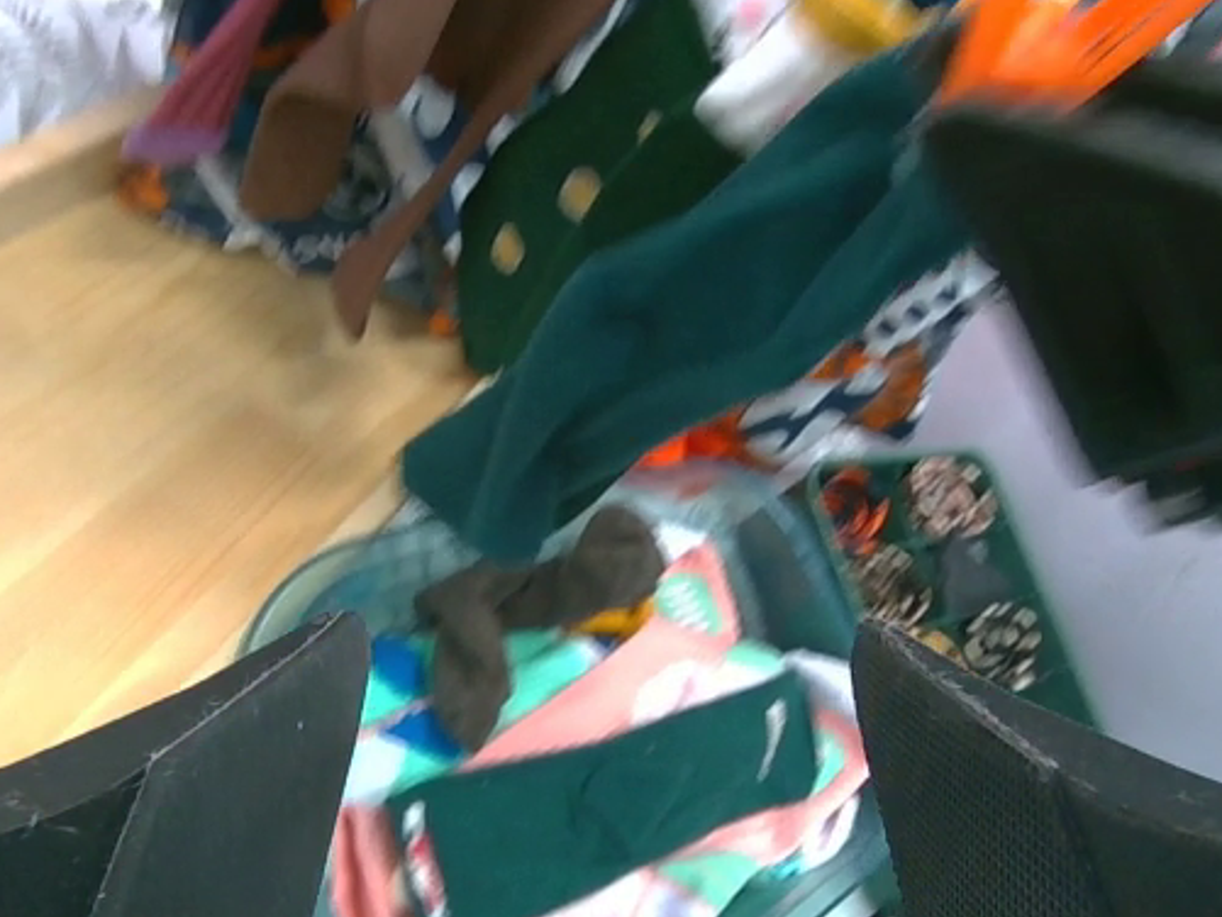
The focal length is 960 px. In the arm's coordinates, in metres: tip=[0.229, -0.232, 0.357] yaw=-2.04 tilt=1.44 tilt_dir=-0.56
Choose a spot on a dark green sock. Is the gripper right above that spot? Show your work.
Dark green sock: at (508, 842)
Where the gripper would land: (113, 902)
Gap right in the image ≈ 0.159 m
Gap up in the image ≈ 0.040 m
Image right, in the arm's axes = (cos(yaw), sin(yaw)) = (cos(-2.04), sin(-2.04)) = (-0.452, -0.892)
Image up, in the arm's axes = (-sin(yaw), cos(yaw)) = (0.892, -0.452)
Move = gap right * image right + gap up * image up = 0.159 * (-0.452, -0.892) + 0.040 * (0.892, -0.452) = (-0.036, -0.160) m
Target = tip + move = (0.229, -0.232) + (-0.036, -0.160) = (0.193, -0.392) m
Distance to move = sqrt((-0.036)^2 + (-0.160)^2) = 0.164 m
Lined up (within 0.02 m)? 0.164 >= 0.02, so no
